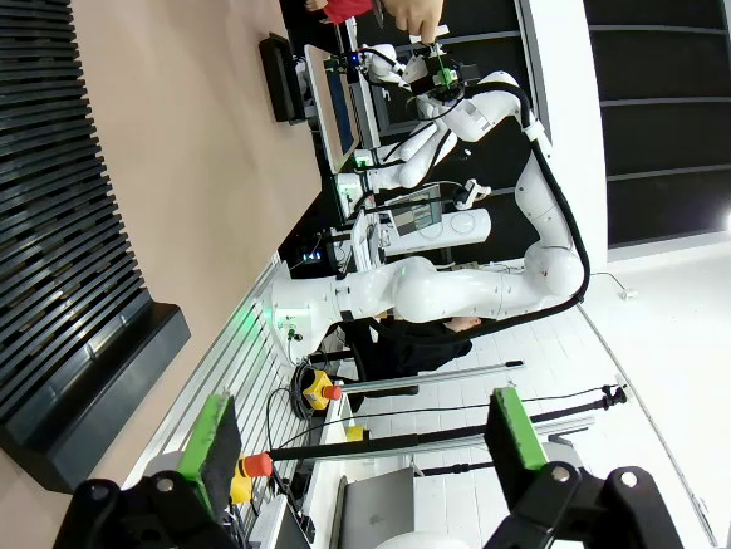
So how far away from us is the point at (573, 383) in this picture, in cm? The point at (573, 383) sits about 340.2cm away.
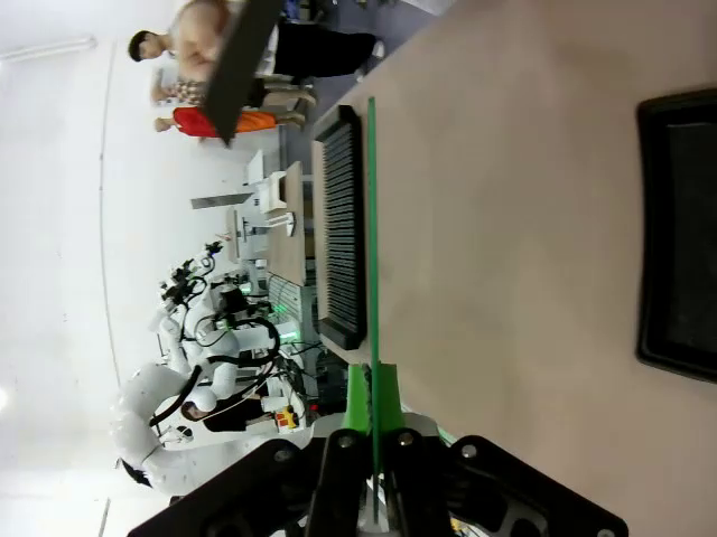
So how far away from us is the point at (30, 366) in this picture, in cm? The point at (30, 366) sits about 400.0cm away.
